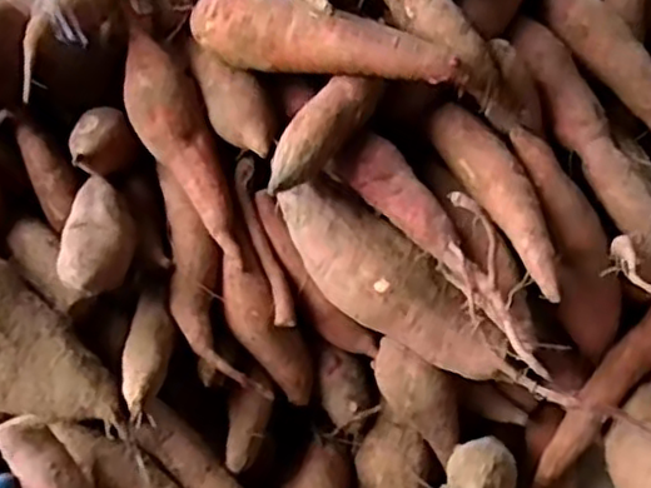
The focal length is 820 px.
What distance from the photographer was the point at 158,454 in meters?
0.391

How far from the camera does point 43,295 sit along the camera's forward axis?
0.408 m

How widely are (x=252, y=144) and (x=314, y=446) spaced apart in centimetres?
16.6

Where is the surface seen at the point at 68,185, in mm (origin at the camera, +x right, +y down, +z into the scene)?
(-140, -32, 454)

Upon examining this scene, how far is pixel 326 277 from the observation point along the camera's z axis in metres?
0.404

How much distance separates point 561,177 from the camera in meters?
0.425

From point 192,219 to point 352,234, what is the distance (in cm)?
8.9

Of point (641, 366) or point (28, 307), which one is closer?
point (28, 307)

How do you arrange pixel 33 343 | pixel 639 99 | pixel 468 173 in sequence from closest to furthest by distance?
1. pixel 33 343
2. pixel 468 173
3. pixel 639 99

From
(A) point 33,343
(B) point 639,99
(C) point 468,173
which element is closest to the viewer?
(A) point 33,343

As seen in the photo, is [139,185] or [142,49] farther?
[139,185]

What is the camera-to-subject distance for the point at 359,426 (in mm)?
448

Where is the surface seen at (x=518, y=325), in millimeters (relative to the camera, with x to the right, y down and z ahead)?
(91, 38, 378)

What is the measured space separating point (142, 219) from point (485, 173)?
18.6 cm

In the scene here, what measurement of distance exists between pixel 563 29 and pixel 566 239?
13.2 cm

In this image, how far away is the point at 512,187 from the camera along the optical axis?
410mm

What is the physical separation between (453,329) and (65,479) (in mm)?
189

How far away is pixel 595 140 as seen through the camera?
44.3cm

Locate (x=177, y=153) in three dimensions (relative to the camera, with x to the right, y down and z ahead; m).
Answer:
(-0.076, -0.046, 0.422)

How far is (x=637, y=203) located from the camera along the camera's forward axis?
43.5 centimetres

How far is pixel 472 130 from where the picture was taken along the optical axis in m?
0.430

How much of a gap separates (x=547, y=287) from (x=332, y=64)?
0.493 ft

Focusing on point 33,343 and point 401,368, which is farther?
point 401,368
